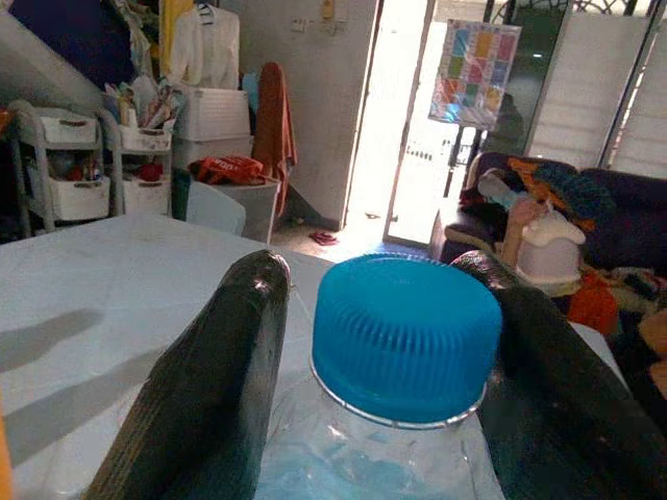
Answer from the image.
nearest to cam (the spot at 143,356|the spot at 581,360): the spot at 581,360
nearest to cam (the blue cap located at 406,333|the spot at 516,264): the blue cap located at 406,333
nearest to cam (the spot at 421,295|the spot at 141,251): the spot at 421,295
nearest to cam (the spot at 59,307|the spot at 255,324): the spot at 255,324
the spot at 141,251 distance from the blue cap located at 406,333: 605 mm
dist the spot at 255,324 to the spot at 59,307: 456 mm
